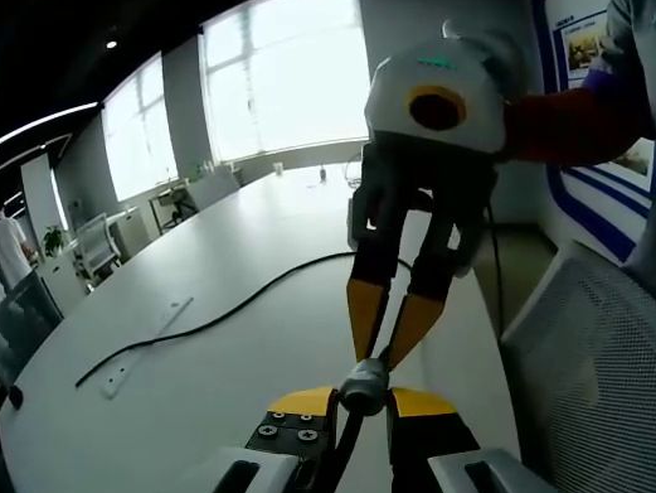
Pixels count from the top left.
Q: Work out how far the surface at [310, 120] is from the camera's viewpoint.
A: 243.3 centimeters
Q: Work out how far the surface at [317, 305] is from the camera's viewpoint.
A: 43.6 centimeters
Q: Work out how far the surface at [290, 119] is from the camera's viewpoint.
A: 248.5 centimeters
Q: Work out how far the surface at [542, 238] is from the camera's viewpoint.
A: 191.2 centimeters
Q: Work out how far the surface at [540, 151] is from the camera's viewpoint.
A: 18.6 centimeters
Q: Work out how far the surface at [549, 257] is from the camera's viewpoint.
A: 165.4 centimeters
